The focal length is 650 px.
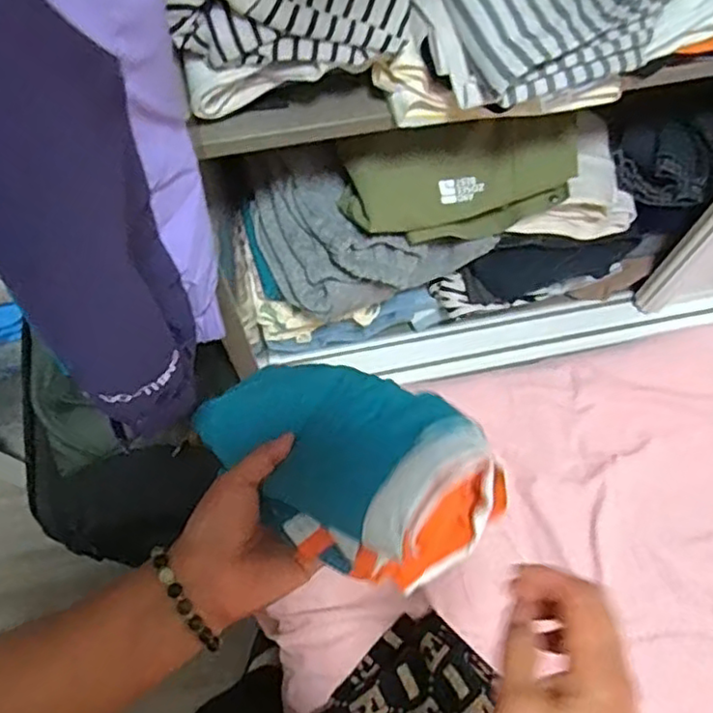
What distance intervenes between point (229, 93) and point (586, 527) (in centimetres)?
62.5

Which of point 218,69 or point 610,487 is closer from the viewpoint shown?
point 218,69

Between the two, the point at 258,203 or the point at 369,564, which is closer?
the point at 369,564

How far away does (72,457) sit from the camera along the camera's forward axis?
741 millimetres

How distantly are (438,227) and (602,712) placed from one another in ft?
1.651

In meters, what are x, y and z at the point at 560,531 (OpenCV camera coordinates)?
(0.248, 0.212, 0.787)

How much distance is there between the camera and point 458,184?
68.4 cm

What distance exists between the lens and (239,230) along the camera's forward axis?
0.817 meters

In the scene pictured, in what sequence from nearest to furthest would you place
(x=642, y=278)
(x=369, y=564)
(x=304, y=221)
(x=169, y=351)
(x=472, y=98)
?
(x=169, y=351)
(x=369, y=564)
(x=472, y=98)
(x=304, y=221)
(x=642, y=278)

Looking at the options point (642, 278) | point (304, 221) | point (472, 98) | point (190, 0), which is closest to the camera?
point (190, 0)

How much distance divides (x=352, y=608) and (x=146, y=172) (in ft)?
2.031

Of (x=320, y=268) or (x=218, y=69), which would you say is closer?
(x=218, y=69)

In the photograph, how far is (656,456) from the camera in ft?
2.736

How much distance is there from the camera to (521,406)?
86.0 cm

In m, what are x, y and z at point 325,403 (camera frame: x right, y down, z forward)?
(-0.023, 0.034, 0.470)

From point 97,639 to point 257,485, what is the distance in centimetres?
12.1

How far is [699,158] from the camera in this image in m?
0.749

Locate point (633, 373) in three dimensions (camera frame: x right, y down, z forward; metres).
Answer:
(0.376, 0.023, 0.882)

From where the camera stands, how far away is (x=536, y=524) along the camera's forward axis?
0.799 meters

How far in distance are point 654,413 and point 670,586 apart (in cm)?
21.7

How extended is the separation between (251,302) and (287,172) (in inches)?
7.05

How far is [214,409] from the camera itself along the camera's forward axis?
48.9 centimetres

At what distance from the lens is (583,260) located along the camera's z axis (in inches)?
31.97
